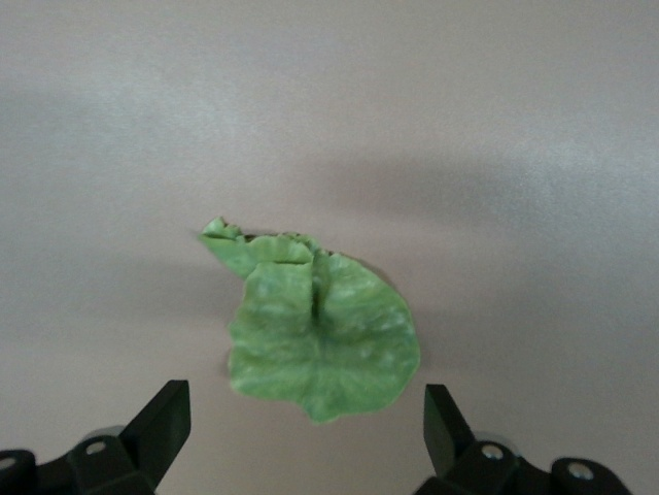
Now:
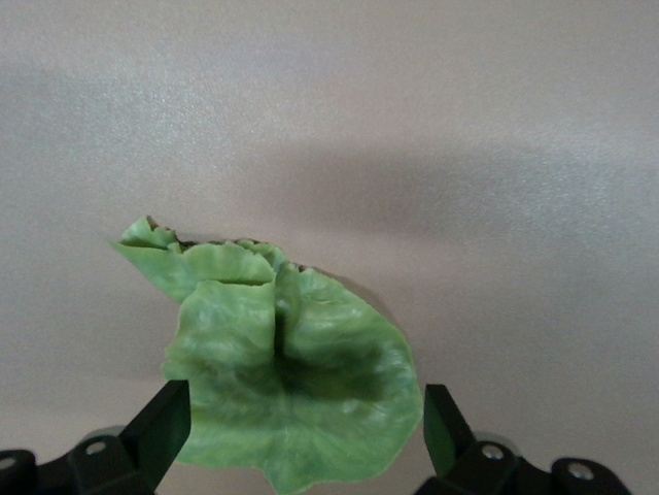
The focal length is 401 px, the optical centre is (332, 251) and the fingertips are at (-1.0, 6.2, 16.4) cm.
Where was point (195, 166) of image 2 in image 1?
[254, 179]
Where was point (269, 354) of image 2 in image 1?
[308, 314]
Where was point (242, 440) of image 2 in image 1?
[289, 377]
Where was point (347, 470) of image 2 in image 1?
[364, 403]
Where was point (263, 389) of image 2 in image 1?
[303, 340]
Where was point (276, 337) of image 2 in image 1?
[313, 302]
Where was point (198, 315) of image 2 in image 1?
[257, 286]
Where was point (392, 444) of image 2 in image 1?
[398, 382]
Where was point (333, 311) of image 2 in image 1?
[353, 283]
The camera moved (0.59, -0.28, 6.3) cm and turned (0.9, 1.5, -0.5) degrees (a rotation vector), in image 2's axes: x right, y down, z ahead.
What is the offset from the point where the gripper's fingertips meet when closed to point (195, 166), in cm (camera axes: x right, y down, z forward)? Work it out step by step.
Match in image 1: (254, 179)
Lens distortion: small
With the camera's turn undone = (254, 179) rotated by (-0.9, -1.5, 0.5) degrees = (244, 184)
Parallax in x = 244 - 195 = 49 px
Pixels from centre = 244 - 332 = -88 px
Depth = (focal length * move right - pixels from centre * move ahead) / parallax = (401 * 0.59 - (-88) * 6.3) / 49 = (236.59 - (-554.4)) / 49 = 790.99 / 49 = 16.1 cm
Right of the camera = (x - centre x) * depth / focal length = (195 - 332) * 16.1 / 401 = -5.5 cm
Down from the camera = (y - centre y) * depth / focal length = (166 - 251) * 16.1 / 401 = -3.4 cm
From the fingertips = (right, down, depth) - fingertips = (-5.5, -3.4, 16.1) - (-1.0, 6.2, 16.4) = (-4.5, -9.6, -0.3) cm
Between the fingers? no
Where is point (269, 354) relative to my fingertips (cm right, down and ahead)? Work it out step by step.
Match in image 1: (308, 314)
Lens distortion: small
With the camera's turn undone = (308, 314) rotated by (-0.9, -1.5, 0.5) degrees = (297, 320)
Parallax in y = 320 - 354 = -34 px
Pixels from centre = 320 - 251 = 69 px
Depth = (focal length * move down - pixels from centre * move ahead) / parallax = (401 * (-0.28) - 69 * 6.3) / (-34) = (-112.28 - 434.7) / (-34) = -546.98 / (-34) = 16.1 cm
Right of the camera = (x - centre x) * depth / focal length = (269 - 332) * 16.1 / 401 = -2.5 cm
Down from the camera = (y - centre y) * depth / focal length = (354 - 251) * 16.1 / 401 = 4.1 cm
From the fingertips = (right, down, depth) - fingertips = (-2.5, 4.1, 16.1) - (-1.0, 6.2, 16.4) = (-1.5, -2.1, -0.3) cm
Between the fingers? no
